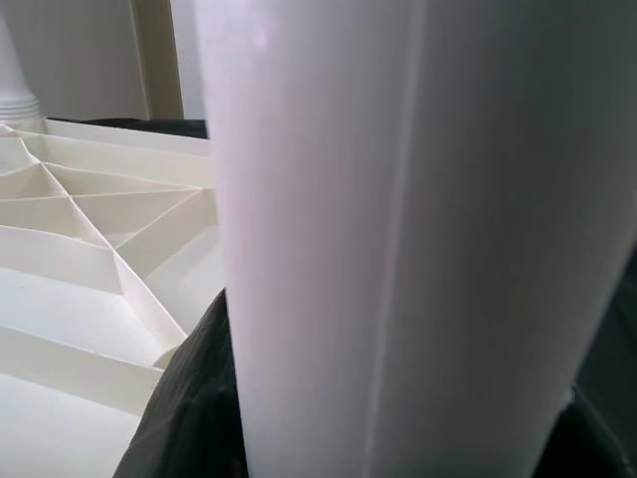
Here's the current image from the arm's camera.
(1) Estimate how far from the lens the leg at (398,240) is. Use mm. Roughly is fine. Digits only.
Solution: 50
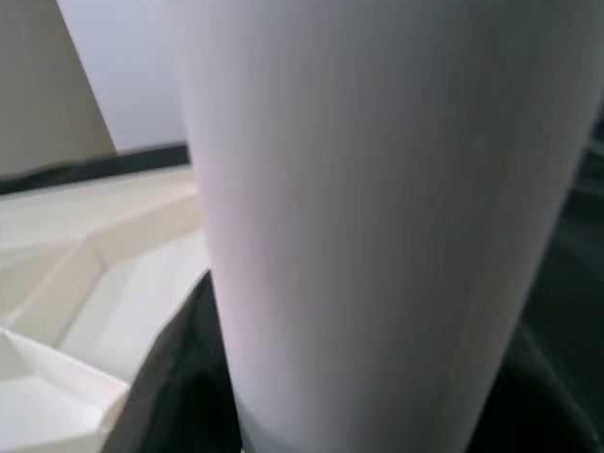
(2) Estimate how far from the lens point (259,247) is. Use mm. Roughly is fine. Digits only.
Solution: 52
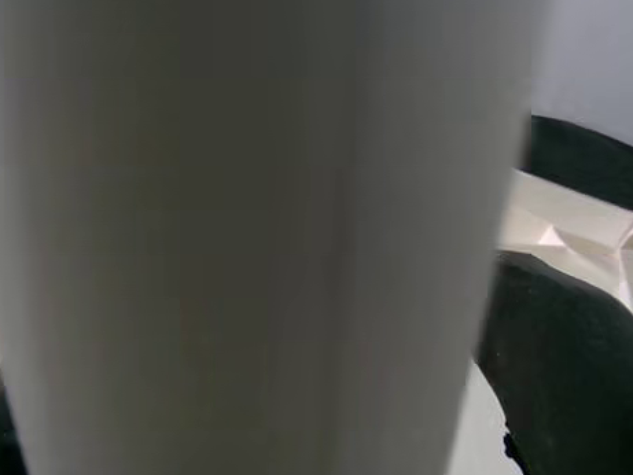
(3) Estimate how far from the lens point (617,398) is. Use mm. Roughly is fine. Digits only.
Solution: 66
